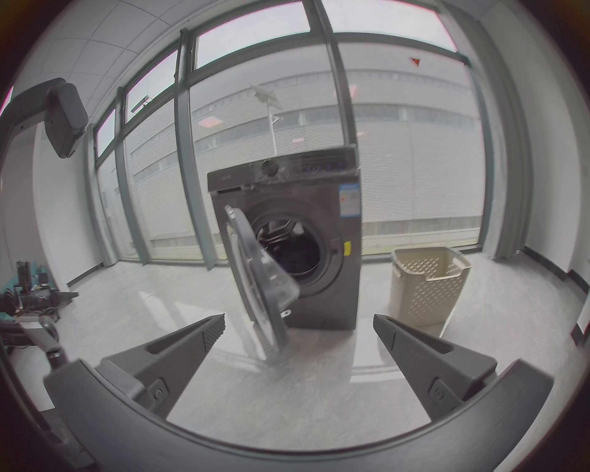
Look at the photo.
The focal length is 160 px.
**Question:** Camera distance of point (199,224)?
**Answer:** around 144.7 cm

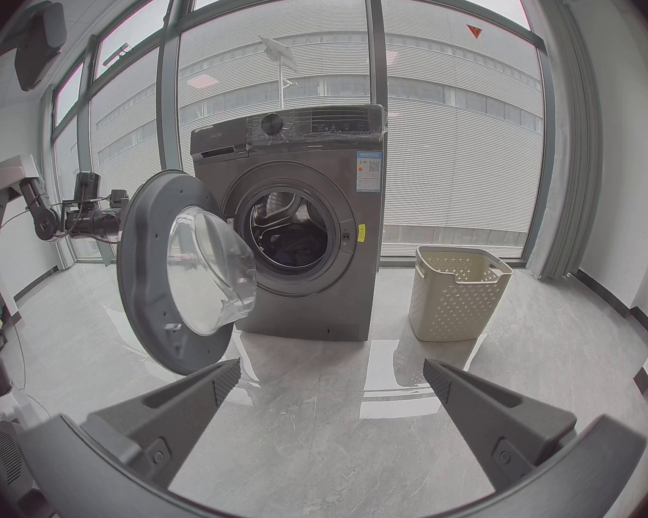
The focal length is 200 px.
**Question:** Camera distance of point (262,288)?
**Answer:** around 71.4 cm

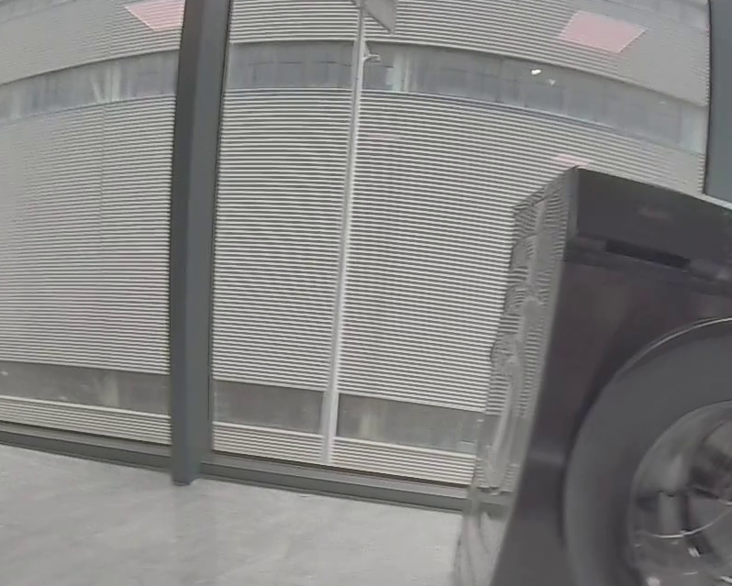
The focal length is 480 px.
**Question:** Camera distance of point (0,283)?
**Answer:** around 146.0 cm

